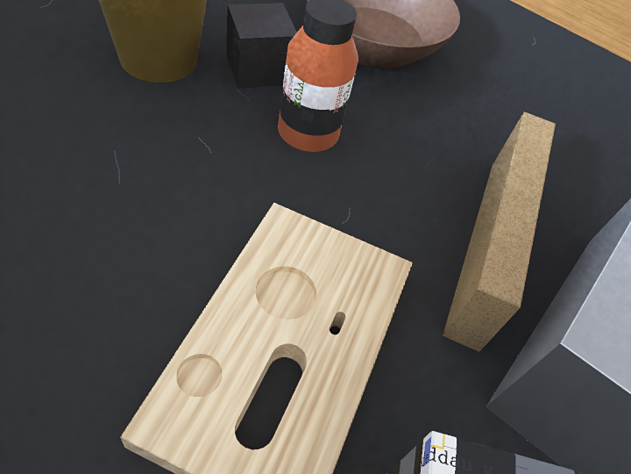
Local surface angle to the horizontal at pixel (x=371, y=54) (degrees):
58
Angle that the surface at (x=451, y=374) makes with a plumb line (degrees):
90
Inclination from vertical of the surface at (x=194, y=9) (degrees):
9
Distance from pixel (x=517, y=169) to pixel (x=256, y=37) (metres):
0.196
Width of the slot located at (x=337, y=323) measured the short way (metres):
0.006
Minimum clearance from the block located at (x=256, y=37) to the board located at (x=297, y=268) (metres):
0.125
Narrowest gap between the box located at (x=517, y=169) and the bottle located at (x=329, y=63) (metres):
0.109
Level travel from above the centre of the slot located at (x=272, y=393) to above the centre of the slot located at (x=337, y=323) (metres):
0.050
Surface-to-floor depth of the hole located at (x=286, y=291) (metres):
0.005
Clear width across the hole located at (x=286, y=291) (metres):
0.032
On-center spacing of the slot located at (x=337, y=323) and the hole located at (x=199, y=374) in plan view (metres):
0.074
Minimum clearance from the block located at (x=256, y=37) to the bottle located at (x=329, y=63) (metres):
0.028
